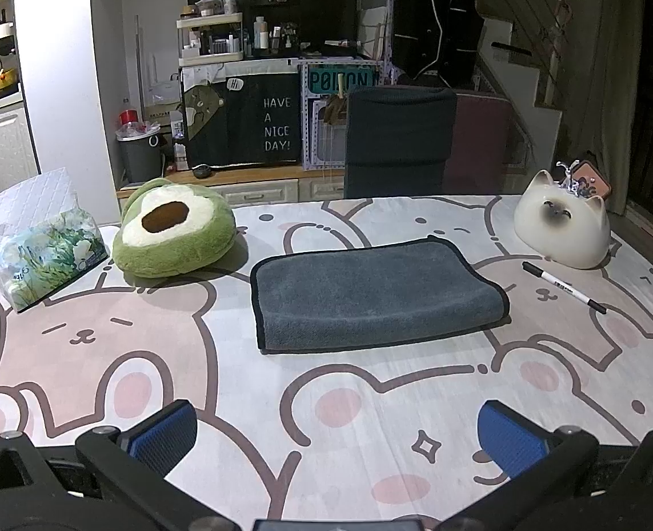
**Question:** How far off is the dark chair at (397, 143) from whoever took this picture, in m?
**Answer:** approx. 1.356 m

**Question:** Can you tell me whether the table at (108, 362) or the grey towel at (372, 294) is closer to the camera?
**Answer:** the table

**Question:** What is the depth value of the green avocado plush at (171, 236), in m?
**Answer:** approx. 0.519 m

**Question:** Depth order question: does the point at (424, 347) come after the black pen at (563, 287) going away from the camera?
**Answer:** no

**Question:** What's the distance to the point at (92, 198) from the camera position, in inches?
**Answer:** approx. 81.7 in

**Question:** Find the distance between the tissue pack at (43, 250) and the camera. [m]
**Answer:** approx. 0.521 m

